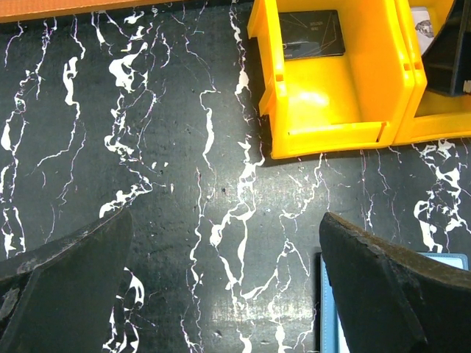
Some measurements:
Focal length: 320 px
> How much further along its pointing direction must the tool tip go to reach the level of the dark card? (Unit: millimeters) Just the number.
272
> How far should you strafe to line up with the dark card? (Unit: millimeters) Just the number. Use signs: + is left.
-94
